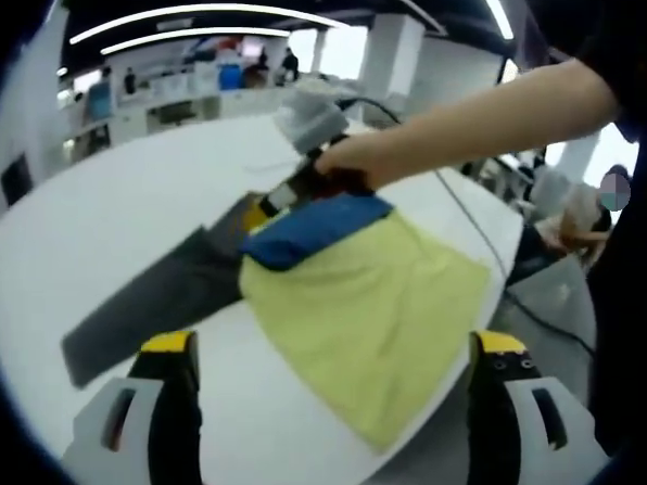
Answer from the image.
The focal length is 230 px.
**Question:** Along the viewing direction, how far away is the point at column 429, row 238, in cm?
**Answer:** 42.4 centimetres

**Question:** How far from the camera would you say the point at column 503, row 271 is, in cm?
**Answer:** 38.4 centimetres

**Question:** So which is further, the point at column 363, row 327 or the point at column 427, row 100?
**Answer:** the point at column 427, row 100

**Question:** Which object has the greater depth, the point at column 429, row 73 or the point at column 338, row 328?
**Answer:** the point at column 429, row 73

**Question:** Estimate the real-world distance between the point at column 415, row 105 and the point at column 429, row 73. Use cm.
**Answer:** 90.1 centimetres

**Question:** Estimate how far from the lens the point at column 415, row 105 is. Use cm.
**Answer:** 428.1 centimetres

